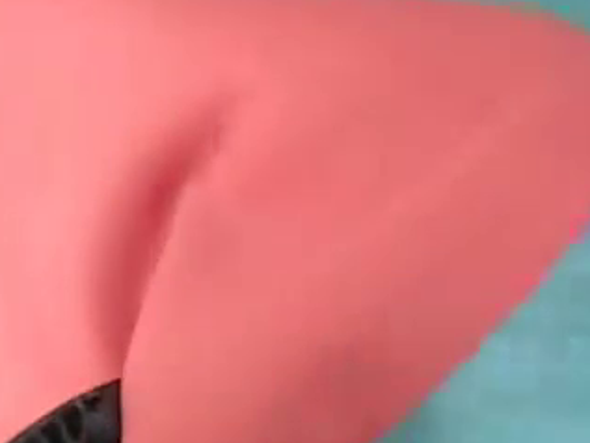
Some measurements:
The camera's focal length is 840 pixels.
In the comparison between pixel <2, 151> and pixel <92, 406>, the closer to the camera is pixel <92, 406>.
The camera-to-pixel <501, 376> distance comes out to 7.2 inches.
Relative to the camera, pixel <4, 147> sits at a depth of 6.4 inches.
